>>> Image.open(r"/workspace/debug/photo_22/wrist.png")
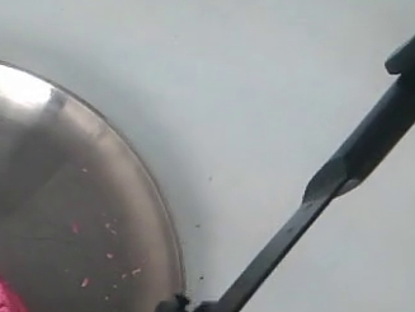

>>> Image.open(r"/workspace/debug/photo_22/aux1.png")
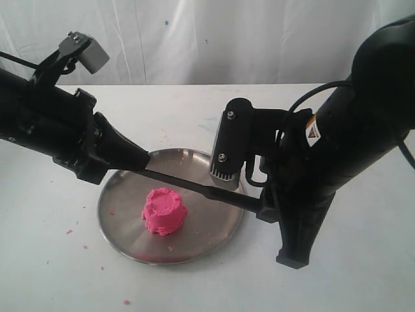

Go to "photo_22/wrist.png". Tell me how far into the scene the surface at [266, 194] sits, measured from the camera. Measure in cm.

38.5

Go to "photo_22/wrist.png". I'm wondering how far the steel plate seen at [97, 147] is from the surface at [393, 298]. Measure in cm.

19.6

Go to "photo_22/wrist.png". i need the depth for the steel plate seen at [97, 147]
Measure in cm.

35.6

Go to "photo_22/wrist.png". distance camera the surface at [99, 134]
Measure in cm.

35.7

